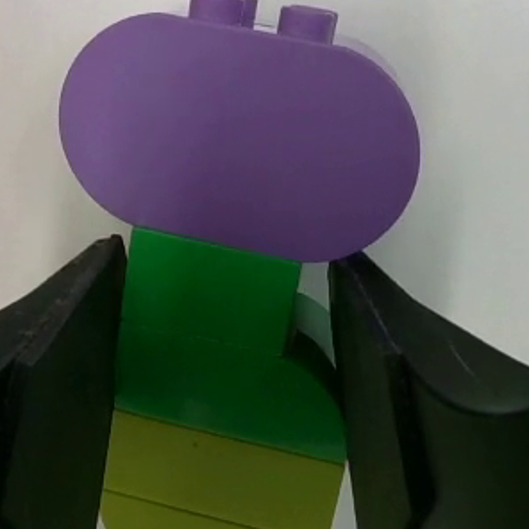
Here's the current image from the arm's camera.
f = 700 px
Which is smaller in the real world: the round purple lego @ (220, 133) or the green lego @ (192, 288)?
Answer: The green lego
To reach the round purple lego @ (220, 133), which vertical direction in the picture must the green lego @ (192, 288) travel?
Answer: Up
